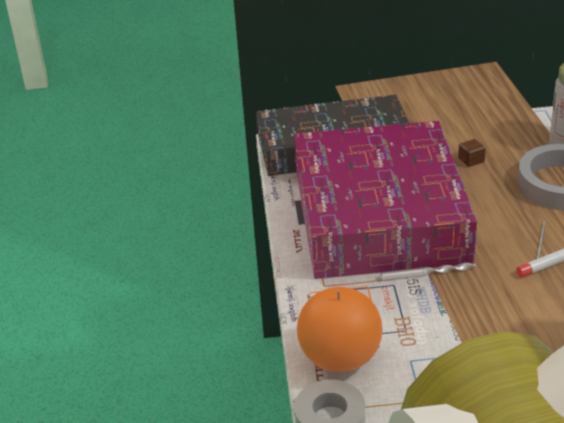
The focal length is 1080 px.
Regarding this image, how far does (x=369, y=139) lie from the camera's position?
1.252 meters

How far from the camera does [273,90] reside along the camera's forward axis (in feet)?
5.435

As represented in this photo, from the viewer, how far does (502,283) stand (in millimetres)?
1126

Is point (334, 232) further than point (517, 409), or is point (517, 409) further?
point (334, 232)

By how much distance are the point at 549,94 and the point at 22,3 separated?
4.606ft

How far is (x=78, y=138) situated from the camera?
2538 mm

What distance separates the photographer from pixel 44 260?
218.1cm

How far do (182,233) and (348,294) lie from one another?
1241 mm

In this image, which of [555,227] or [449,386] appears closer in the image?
[449,386]

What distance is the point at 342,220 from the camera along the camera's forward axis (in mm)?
1132

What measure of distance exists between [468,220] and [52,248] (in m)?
1.277

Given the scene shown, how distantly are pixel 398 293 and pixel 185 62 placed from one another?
1.786 metres

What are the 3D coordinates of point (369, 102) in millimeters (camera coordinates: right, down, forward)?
(110, -137, 1357)

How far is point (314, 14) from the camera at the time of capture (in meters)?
1.587

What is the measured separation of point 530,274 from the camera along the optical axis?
1.131m

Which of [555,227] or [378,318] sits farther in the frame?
[555,227]

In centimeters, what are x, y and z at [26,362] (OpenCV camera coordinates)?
(-45.9, 27.1, 195.0)
